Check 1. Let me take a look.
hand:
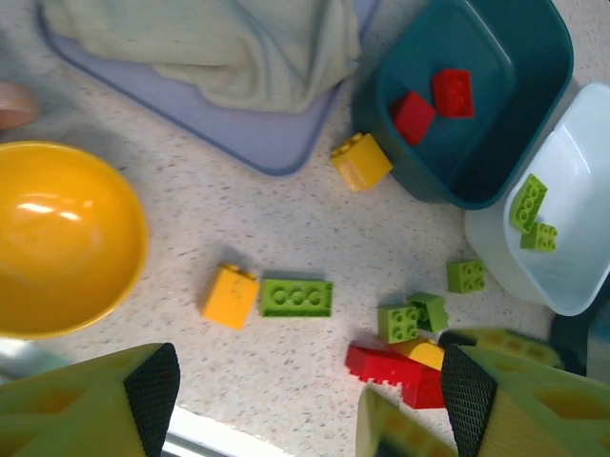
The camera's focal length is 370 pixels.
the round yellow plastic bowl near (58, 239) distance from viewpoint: 24.5 cm
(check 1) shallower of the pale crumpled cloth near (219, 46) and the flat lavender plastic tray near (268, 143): The pale crumpled cloth
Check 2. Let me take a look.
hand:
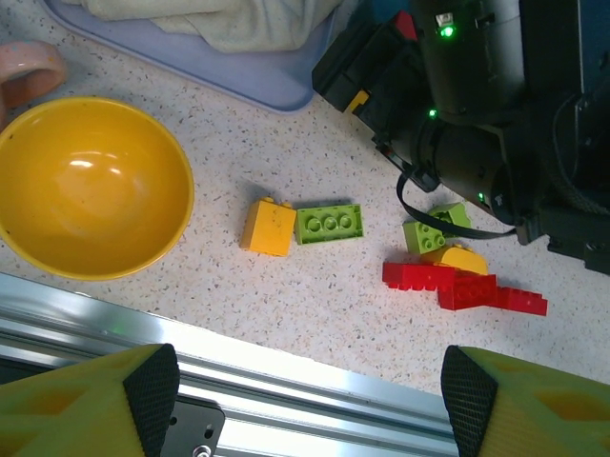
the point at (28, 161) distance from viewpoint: 22.4 cm
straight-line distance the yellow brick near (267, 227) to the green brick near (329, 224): 7.0 cm
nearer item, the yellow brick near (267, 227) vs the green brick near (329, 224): The yellow brick
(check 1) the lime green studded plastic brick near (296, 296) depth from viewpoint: 31.7 cm
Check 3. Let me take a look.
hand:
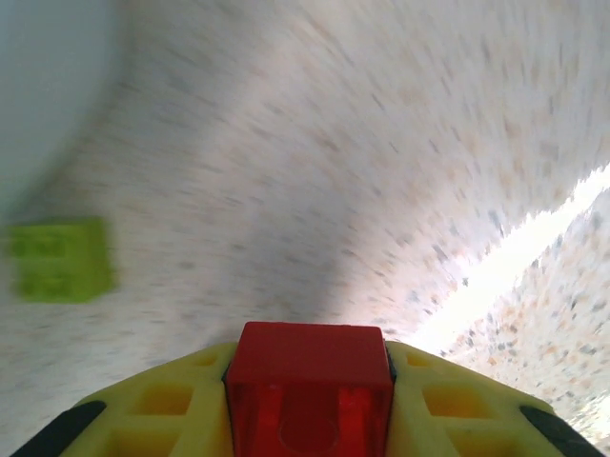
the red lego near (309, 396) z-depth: 6.9 cm
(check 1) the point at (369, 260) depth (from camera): 35.6 cm
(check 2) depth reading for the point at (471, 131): 19.4 cm
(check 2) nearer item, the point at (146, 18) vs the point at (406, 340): The point at (146, 18)
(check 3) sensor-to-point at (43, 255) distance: 14.1 cm
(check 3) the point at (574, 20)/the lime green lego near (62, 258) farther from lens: The lime green lego near (62, 258)
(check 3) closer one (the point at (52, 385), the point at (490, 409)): The point at (490, 409)
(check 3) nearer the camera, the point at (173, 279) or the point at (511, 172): The point at (511, 172)
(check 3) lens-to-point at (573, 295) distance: 13.3 cm
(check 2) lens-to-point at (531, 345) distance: 44.6 cm
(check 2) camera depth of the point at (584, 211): 14.6 cm
